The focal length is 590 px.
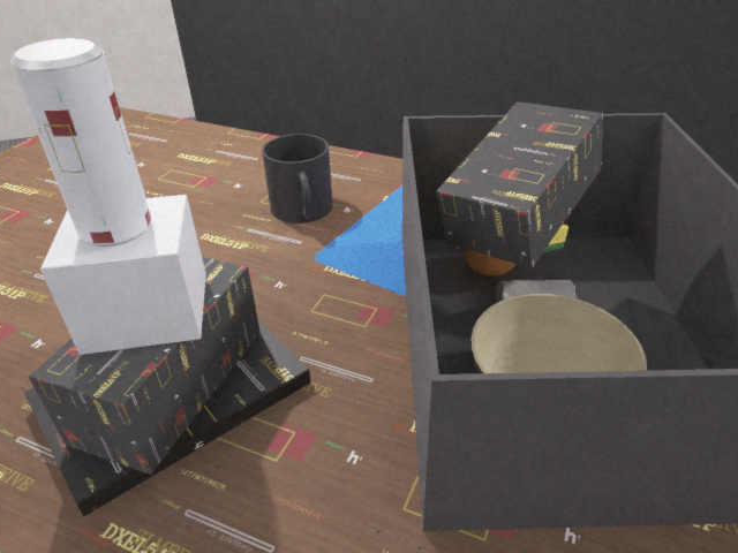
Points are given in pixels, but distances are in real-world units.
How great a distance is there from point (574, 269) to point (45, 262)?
21.92 inches

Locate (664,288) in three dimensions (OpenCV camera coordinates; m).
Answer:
(0.338, 0.014, 0.662)

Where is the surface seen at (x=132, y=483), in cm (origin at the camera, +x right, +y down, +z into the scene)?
(-19.4, 17.0, 49.1)

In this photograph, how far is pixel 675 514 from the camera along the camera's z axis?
441 millimetres

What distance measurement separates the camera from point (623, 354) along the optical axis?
0.540 meters

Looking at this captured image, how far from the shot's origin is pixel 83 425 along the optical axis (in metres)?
0.471

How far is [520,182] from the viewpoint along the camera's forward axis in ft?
1.672

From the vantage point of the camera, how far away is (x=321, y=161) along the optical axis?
0.774 m

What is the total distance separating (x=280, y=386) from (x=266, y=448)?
5.9cm

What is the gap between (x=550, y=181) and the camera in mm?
501

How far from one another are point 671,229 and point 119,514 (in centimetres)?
61.0

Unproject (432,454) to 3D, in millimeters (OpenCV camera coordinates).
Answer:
(43, 120, 395)

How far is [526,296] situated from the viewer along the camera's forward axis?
58.0 centimetres

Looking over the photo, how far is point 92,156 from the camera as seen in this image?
39.4 cm

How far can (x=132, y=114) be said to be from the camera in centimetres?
112.8

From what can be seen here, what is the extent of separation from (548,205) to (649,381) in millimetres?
204
